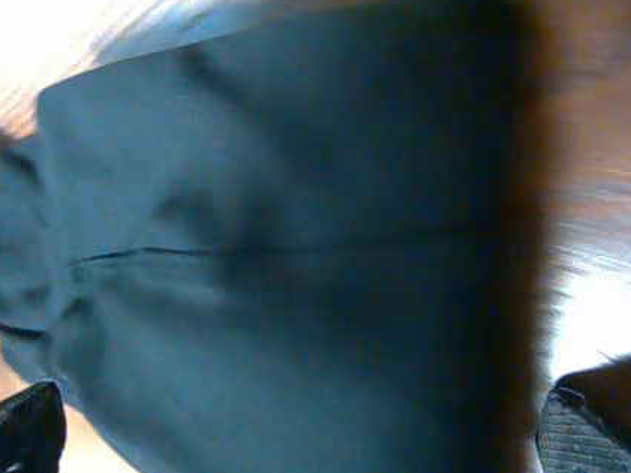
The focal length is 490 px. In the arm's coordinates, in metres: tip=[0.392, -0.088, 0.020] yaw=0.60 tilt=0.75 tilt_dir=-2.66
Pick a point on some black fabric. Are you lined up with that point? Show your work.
Black fabric: pixel (314, 240)
Where the gripper would land if lowered vertically: (354, 389)
Offset right in the image ≈ -0.016 m
Offset up in the image ≈ 0.030 m
Image right, in the arm's axes = (cos(yaw), sin(yaw)) = (cos(0.60), sin(0.60)) = (0.825, 0.565)
Image up, in the arm's axes = (-sin(yaw), cos(yaw)) = (-0.565, 0.825)
Move = offset right × image right + offset up × image up = -0.016 × (0.825, 0.565) + 0.030 × (-0.565, 0.825) = (-0.030, 0.016) m
Goal = tip + move = (0.392, -0.088) + (-0.030, 0.016) = (0.362, -0.072) m
Distance to move = √((-0.030)² + 0.016²) = 0.034 m
Lined up (within 0.02 m)? 0.034 ≥ 0.02, so no
